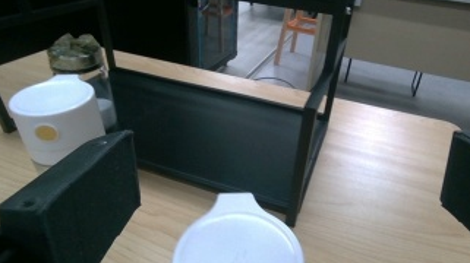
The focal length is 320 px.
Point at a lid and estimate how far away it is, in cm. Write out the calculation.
Pixel: (239, 256)
Edges: (177, 244), (297, 242)
Span in the image = √((297 − 177)² + (244 − 242)²) = 120 px
True span ≈ 5.6 cm
Distance = focal length × true span ÷ span in the image = 320 × 5.6 ÷ 120 = 14.9 cm
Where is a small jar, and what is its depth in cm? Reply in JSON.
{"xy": [75, 53], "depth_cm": 35.4}
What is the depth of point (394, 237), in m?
0.316
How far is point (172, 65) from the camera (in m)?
0.633
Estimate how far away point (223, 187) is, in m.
0.339
